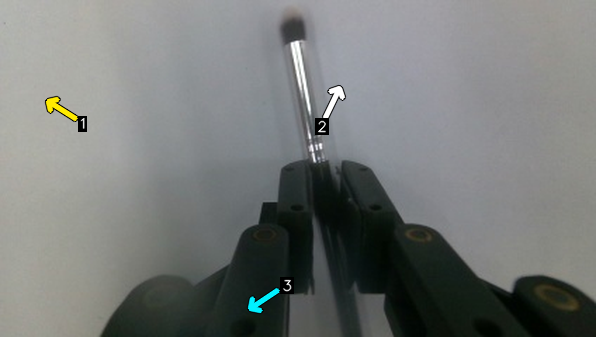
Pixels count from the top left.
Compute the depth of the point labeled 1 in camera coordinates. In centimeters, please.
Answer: 11
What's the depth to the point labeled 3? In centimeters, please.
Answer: 5
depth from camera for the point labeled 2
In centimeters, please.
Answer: 11
